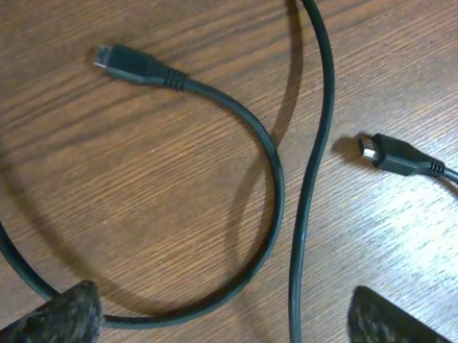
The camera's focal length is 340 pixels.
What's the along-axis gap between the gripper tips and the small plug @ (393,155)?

Around 9.8 centimetres

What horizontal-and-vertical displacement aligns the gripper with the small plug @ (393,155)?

8.8 centimetres to the right; 0.5 centimetres up

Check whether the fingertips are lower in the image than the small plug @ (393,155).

Yes

